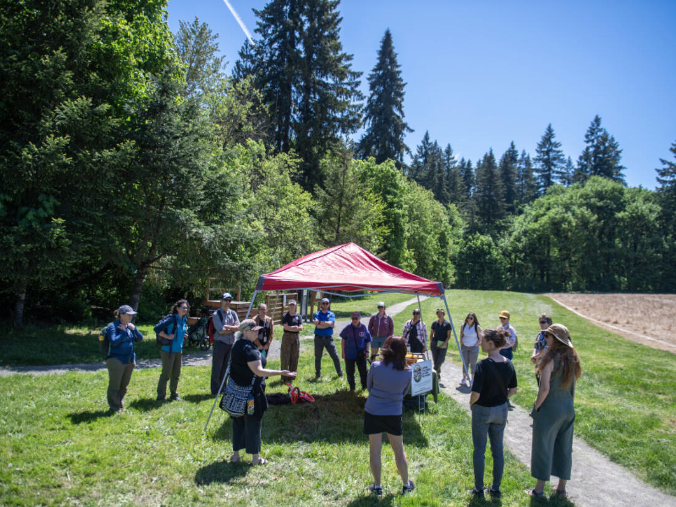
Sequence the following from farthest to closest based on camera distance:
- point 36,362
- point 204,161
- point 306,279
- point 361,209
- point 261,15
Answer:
point 261,15
point 361,209
point 204,161
point 36,362
point 306,279

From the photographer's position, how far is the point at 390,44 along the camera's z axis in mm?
53181

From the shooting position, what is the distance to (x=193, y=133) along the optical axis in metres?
16.4

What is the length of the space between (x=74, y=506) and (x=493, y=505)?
15.7 ft

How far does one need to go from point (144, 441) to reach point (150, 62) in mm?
16780

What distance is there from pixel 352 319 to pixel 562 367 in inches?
179

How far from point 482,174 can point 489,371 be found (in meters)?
75.9

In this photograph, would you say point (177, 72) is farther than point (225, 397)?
Yes

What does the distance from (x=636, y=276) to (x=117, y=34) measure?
6494 centimetres

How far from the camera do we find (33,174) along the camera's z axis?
39.3 feet

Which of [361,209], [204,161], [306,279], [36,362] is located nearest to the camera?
[306,279]

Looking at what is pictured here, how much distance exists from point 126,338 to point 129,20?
1600 centimetres

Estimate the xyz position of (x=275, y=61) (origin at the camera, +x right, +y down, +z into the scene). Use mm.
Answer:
(-5520, -16955, 37535)

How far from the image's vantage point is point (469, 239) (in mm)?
70224

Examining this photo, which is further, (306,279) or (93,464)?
(306,279)

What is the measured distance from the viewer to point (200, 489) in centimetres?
517

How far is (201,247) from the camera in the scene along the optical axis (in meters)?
15.9

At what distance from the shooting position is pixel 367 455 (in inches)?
251

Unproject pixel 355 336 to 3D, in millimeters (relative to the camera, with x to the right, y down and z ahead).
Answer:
(372, 1743, 8932)

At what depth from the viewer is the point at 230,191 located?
16846 mm

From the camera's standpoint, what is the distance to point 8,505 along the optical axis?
4.49m

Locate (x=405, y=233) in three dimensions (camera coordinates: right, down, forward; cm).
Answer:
(711, -208, 4420)

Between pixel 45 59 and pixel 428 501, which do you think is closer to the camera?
pixel 428 501
